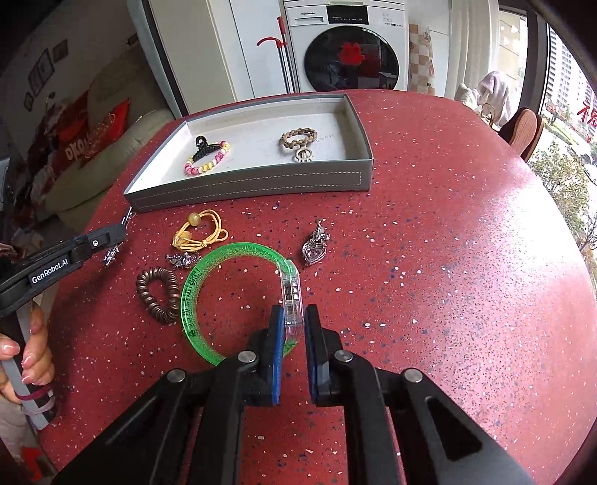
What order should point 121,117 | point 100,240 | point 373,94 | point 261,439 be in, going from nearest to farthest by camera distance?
1. point 261,439
2. point 100,240
3. point 373,94
4. point 121,117

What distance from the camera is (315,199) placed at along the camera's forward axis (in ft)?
0.70

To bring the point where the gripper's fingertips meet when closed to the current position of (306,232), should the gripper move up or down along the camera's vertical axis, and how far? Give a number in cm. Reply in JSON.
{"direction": "up", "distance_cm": 5.5}

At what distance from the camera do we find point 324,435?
10.6 centimetres

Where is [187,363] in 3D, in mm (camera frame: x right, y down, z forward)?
(-77, 80, 143)

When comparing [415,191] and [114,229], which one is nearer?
[114,229]

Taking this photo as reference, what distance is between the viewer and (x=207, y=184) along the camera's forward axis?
21.3cm

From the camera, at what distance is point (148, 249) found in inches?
8.44

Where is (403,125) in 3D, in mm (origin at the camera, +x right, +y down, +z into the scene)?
(174, -202, 286)

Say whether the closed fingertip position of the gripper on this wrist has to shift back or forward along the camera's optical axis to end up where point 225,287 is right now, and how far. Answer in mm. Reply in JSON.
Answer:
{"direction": "forward", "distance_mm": 45}

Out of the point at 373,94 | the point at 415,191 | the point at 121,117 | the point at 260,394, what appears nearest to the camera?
the point at 260,394

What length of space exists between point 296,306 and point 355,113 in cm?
25.3

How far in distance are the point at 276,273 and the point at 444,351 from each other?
0.14 meters

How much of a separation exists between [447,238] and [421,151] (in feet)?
0.47

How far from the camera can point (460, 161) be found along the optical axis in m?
0.22

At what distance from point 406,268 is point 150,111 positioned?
4.924 ft

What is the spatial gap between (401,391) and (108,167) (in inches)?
46.91

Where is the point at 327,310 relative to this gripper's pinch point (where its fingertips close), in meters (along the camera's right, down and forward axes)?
(0.023, 0.002, 0.023)

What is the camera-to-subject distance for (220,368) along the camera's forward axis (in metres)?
0.07

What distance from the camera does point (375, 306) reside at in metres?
0.15

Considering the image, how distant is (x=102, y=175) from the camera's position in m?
0.76

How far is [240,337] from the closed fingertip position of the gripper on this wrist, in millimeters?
48

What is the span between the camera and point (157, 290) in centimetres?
18.3

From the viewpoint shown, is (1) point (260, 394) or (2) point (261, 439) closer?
(1) point (260, 394)

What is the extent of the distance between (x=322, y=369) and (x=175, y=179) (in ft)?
1.00

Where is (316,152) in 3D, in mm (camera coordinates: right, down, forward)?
(29, -121, 252)

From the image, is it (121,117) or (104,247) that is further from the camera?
(121,117)
